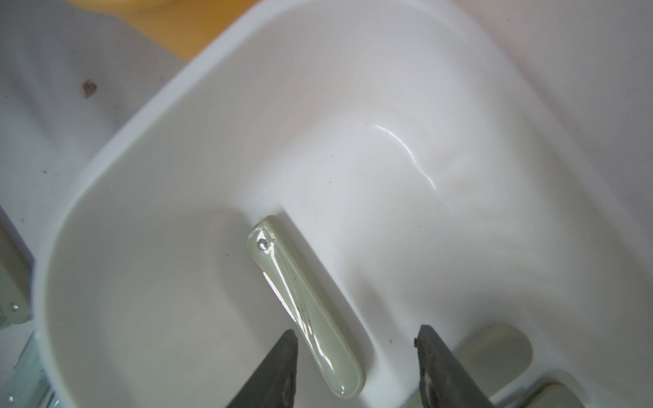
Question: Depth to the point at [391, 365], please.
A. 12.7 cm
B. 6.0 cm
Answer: A. 12.7 cm

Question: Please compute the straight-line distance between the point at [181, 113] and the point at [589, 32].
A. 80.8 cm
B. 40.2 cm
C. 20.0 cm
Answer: C. 20.0 cm

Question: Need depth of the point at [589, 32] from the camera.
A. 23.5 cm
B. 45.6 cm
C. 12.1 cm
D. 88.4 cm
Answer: C. 12.1 cm

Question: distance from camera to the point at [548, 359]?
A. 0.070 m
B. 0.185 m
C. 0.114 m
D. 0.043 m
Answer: C. 0.114 m

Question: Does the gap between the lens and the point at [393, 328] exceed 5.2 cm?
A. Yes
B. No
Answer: A. Yes

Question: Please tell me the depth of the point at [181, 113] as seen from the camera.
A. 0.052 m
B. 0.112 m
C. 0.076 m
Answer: C. 0.076 m

